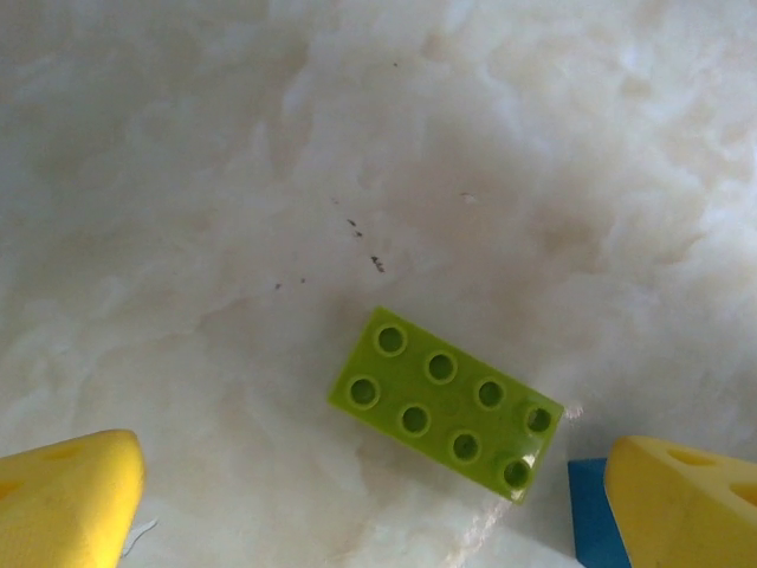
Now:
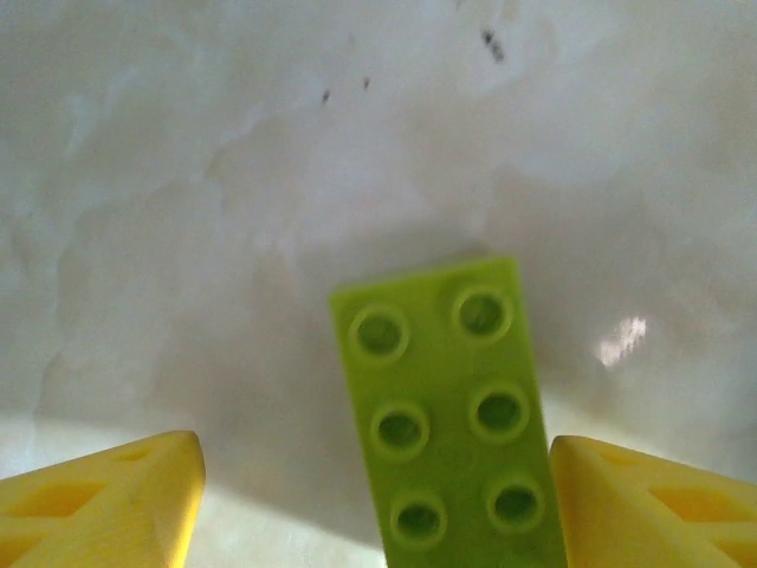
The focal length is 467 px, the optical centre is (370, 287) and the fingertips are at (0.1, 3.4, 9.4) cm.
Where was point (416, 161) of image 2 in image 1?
[333, 328]
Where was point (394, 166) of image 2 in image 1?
[319, 330]
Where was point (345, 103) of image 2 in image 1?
[290, 291]
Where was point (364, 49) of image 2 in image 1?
[302, 260]
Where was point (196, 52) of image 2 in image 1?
[198, 255]
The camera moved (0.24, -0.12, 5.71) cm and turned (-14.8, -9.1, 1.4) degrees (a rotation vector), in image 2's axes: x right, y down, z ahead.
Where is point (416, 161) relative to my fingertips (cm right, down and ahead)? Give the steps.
In image 1: (333, 328)
Lens distortion: small
With the camera's turn undone = (333, 328) rotated by (14.8, 9.1, -1.4) degrees = (407, 206)
Parallax in y = 206 − 161 = 45 px
Pixels from centre = 206 − 287 = -81 px
Depth = (focal length × move down − pixels from centre × move ahead) ÷ parallax = (467 × (-0.12) − (-81) × 5.71) ÷ 45 = (-56.04 − (-462.51)) ÷ 45 = 406.47 ÷ 45 = 9.0 cm
Right of the camera = (x − centre x) × depth ÷ focal length = (416 − 370) × 9.0 ÷ 467 = 0.9 cm
Down from the camera = (y − centre y) × depth ÷ focal length = (161 − 287) × 9.0 ÷ 467 = -2.4 cm
Offset = (right, down, depth) − fingertips = (0.9, -2.4, 9.0) − (0.1, 3.4, 9.4) = (0.8, -5.8, -0.4) cm
Would closing now pinch that exact spot? no
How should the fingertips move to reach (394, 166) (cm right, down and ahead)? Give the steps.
In image 1: (319, 330)
Lens distortion: small
With the camera's turn undone = (319, 330) rotated by (14.8, 9.1, -1.4) degrees = (393, 209)
Parallax in y = 209 − 166 = 43 px
Pixels from centre = 209 − 287 = -78 px
Depth = (focal length × move down − pixels from centre × move ahead) ÷ parallax = (467 × (-0.12) − (-78) × 5.71) ÷ 43 = (-56.04 − (-445.38)) ÷ 43 = 389.34 ÷ 43 = 9.1 cm
Right of the camera = (x − centre x) × depth ÷ focal length = (394 − 370) × 9.1 ÷ 467 = 0.5 cm
Down from the camera = (y − centre y) × depth ÷ focal length = (166 − 287) × 9.1 ÷ 467 = -2.4 cm
Offset = (right, down, depth) − fingertips = (0.5, -2.4, 9.1) − (0.1, 3.4, 9.4) = (0.4, -5.8, -0.3) cm
Would closing now pinch that exact spot? no
